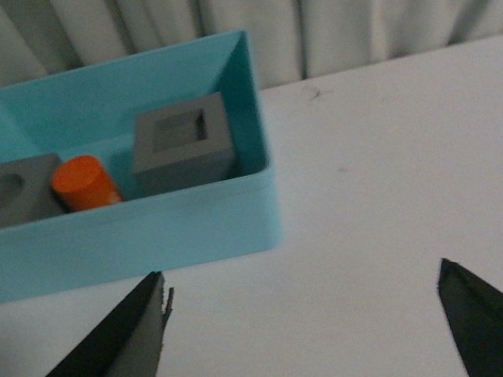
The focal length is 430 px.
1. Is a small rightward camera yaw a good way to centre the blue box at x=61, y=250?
No.
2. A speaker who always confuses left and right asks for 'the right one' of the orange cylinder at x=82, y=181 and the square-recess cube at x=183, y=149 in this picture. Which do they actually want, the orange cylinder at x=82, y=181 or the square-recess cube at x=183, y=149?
The orange cylinder.
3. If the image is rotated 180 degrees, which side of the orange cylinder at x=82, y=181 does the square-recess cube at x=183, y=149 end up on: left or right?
Left.
